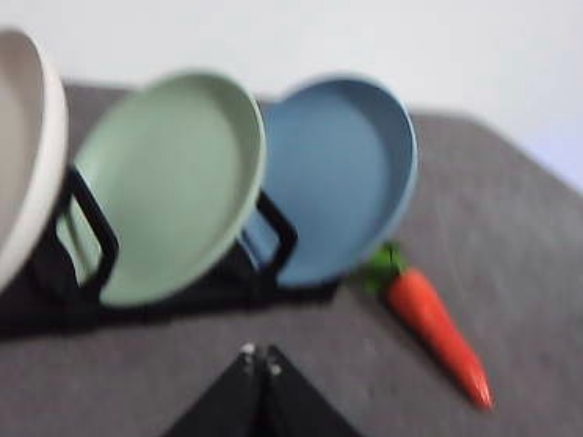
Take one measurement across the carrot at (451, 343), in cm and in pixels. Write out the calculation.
Real size ≈ 12.0 cm
Endpoints: (394, 277), (486, 382)
Size in pixels = √((486 − 394)² + (382 − 277)²) = 140 px
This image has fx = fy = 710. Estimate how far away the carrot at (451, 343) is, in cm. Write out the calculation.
Depth = focal length × real size / size in pixels = 710 × 12.0 / 140 = 60.9 cm
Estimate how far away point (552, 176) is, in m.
1.110
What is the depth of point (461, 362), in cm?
60.2
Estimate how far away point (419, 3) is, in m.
1.043
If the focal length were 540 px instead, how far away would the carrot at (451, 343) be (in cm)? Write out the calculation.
Depth = focal length × real size / size in pixels = 540 × 12.0 / 140 = 46.3 cm
